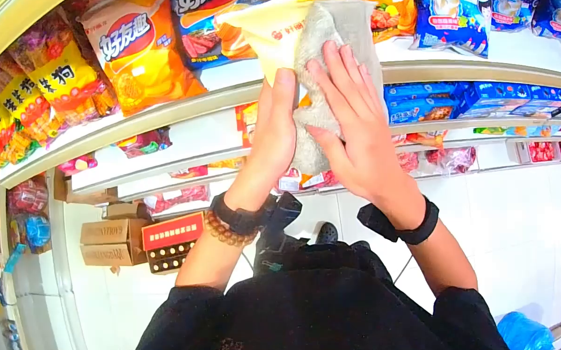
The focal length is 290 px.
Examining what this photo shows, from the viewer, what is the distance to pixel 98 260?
1.33 m

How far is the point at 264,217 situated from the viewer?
361mm

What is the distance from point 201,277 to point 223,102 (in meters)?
0.30

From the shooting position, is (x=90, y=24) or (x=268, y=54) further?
(x=90, y=24)

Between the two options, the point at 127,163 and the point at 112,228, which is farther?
the point at 112,228

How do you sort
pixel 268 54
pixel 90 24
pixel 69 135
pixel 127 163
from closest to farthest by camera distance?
1. pixel 268 54
2. pixel 90 24
3. pixel 69 135
4. pixel 127 163

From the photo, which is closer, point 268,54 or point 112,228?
point 268,54

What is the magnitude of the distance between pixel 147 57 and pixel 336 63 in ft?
0.90

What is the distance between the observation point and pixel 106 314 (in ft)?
5.42

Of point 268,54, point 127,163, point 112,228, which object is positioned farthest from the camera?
point 112,228

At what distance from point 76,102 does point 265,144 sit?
0.37 meters

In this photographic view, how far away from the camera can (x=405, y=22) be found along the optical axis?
0.39 meters

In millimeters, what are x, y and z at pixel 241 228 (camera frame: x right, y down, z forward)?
(-47, 66, 346)

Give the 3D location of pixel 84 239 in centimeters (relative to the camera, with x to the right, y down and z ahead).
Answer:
(-112.0, 33.2, 134.6)

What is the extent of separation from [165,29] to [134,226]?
4.180 feet

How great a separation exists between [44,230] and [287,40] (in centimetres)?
211.2

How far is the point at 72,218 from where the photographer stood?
68.48 inches

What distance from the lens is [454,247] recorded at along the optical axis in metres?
0.34

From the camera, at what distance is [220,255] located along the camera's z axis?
353 mm

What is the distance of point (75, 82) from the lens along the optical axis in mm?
383

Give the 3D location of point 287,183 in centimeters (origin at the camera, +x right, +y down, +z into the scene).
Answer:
(3.2, 3.9, 126.6)

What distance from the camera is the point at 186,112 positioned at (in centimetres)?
50.0

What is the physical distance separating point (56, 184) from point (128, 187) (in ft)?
1.43
